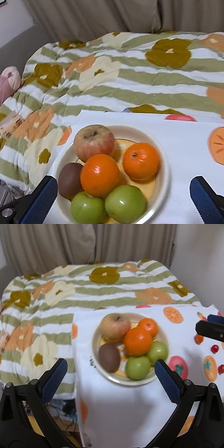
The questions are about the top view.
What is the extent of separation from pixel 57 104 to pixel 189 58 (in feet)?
2.339

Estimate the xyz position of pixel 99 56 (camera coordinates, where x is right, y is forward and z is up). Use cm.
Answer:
(-8.0, 97.7, 34.6)

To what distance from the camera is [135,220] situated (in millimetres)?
177

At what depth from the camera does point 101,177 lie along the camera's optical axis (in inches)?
7.85

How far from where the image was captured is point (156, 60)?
31.89 inches

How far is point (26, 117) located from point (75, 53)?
2.076 ft

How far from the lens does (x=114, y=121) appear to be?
36.9cm

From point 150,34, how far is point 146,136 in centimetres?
91.5

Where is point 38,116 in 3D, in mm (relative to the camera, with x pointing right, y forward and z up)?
(-401, 829, -19)

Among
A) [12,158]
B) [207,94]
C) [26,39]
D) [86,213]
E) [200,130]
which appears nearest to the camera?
[86,213]

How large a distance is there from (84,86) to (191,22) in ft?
2.948

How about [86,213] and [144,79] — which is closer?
[86,213]

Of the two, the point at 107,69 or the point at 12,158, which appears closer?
the point at 12,158

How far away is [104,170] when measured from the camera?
20.4 centimetres

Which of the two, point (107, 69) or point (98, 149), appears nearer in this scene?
point (98, 149)

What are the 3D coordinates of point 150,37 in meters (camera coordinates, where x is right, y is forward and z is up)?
(0.234, 0.950, 0.487)

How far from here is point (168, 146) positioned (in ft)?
0.904

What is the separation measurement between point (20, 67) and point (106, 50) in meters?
0.697

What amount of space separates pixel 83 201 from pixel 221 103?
556 millimetres

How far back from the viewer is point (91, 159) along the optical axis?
8.84 inches

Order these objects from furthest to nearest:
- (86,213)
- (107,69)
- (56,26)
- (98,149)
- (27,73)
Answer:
(56,26) → (27,73) → (107,69) → (98,149) → (86,213)

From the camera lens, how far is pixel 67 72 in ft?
3.338

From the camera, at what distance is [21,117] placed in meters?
0.807
